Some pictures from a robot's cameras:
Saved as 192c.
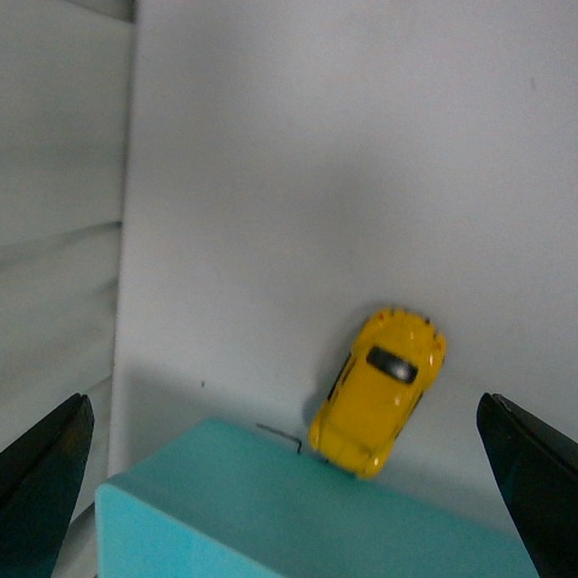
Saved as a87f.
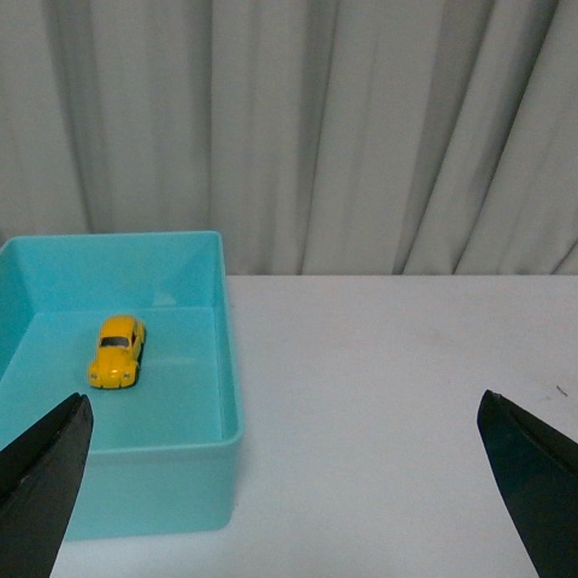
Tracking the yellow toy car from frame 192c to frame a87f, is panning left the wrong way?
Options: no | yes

no

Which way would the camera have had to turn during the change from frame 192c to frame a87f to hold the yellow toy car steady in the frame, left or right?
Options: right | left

left

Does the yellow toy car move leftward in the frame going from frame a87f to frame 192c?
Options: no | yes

no

